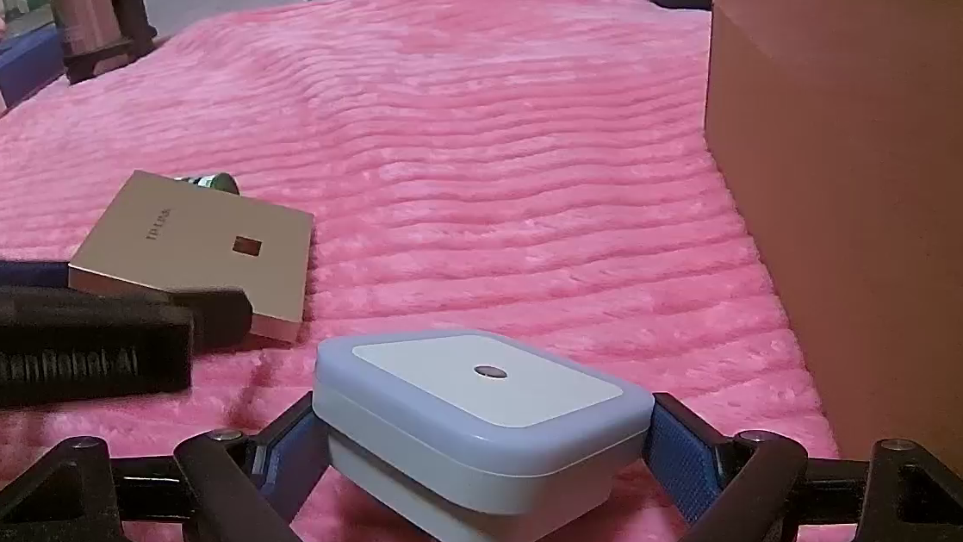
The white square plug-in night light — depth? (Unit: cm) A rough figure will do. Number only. 10
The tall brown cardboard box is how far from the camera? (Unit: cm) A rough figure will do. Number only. 10
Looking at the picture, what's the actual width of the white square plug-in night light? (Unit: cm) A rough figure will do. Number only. 6
